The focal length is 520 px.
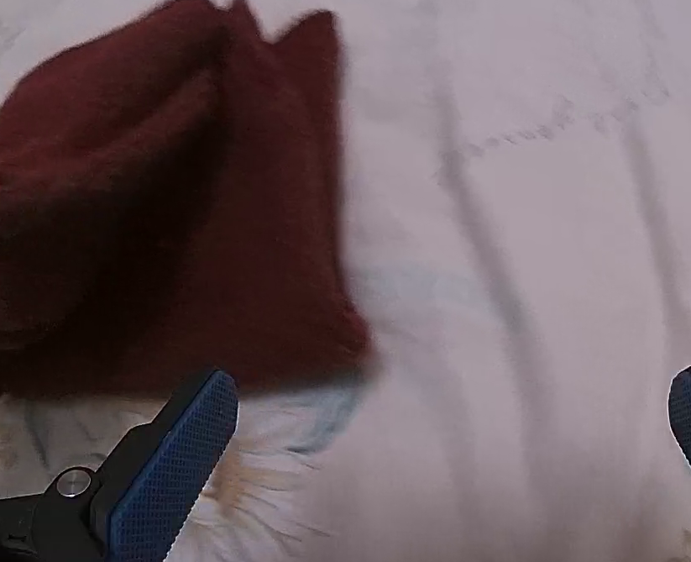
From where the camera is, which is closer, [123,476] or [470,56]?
[123,476]

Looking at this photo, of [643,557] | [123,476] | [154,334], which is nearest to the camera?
[123,476]

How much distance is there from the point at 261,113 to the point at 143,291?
0.107 meters

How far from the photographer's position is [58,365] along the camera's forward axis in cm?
26.1

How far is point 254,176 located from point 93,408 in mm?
158

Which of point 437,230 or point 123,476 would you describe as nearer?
point 123,476

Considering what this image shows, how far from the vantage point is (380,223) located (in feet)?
0.800

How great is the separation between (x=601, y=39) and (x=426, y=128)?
0.378ft

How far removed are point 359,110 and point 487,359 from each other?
0.150 metres

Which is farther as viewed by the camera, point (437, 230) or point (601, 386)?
point (437, 230)

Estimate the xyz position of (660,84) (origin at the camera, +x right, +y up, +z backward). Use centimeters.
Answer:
(16.3, 10.2, -22.2)

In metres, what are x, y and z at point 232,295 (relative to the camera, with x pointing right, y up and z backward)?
(-0.053, -0.007, -0.238)

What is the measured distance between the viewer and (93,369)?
25.5cm

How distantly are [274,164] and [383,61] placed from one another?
9.8 cm

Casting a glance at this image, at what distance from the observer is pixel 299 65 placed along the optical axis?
0.259 meters

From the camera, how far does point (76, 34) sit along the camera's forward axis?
41.6 centimetres

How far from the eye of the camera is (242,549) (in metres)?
0.211

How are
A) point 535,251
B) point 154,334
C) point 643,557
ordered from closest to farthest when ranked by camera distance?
point 643,557
point 535,251
point 154,334

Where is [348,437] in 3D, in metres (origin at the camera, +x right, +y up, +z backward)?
(-0.001, -0.066, -0.214)

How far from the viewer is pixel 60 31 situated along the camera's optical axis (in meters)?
0.432

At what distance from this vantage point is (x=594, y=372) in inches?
7.42

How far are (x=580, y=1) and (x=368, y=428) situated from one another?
26.7 cm

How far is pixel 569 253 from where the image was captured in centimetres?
20.9
